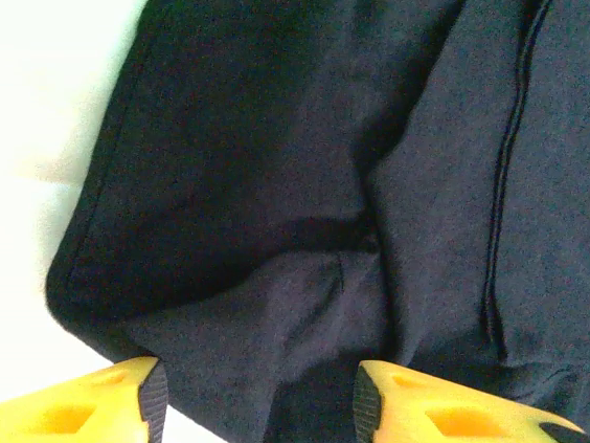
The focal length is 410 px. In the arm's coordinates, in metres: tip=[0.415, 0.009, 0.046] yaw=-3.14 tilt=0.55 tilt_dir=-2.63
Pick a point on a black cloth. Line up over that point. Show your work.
Black cloth: pixel (344, 171)
Going straight down, the gripper lands at: (218, 336)
Error right in the image ≈ 0.045 m
Error up in the image ≈ 0.045 m
Image right, in the arm's axes = (cos(yaw), sin(yaw)) = (cos(-3.14), sin(-3.14)) = (-1.000, -0.002)
Image up, in the arm's axes = (-sin(yaw), cos(yaw)) = (0.002, -1.000)
Move = error right × image right + error up × image up = 0.045 × (-1.000, -0.002) + 0.045 × (0.002, -1.000) = (-0.045, -0.045) m
Target = tip + move = (0.415, 0.009) + (-0.045, -0.045) = (0.370, -0.036) m
Length of the move = √((-0.045)² + (-0.045)²) = 0.064 m
Lined up already (within 0.02 m)? 0.064 ≥ 0.02, so no
